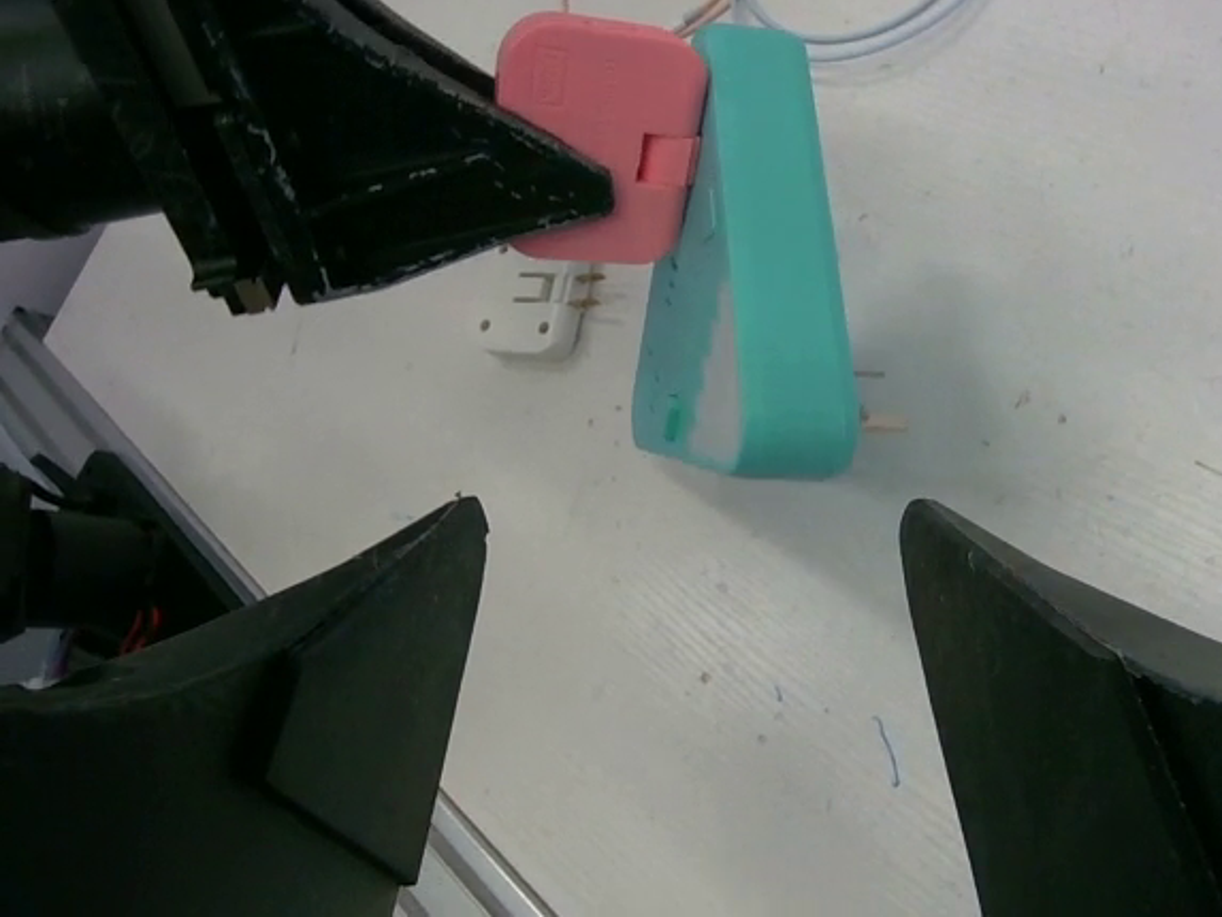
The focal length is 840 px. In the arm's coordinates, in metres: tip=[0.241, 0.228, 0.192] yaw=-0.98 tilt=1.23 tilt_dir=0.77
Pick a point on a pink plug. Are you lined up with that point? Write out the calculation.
Pink plug: at (613, 86)
Spot straight below the gripper: (915, 606)
Gap right in the image: about -0.033 m
Gap up in the image: about 0.120 m
Image right, in the arm's axes = (cos(yaw), sin(yaw)) = (cos(-0.98), sin(-0.98)) = (0.557, -0.830)
Image up, in the arm's axes = (-sin(yaw), cos(yaw)) = (0.830, 0.557)
Move = gap right * image right + gap up * image up = -0.033 * (0.557, -0.830) + 0.120 * (0.830, 0.557) = (0.081, 0.094) m
New position = tip + move = (0.241, 0.228) + (0.081, 0.094) = (0.322, 0.322) m
Length of the move = sqrt(0.081^2 + 0.094^2) = 0.124 m
Lined up (within 0.02 m)? 0.124 >= 0.02, so no
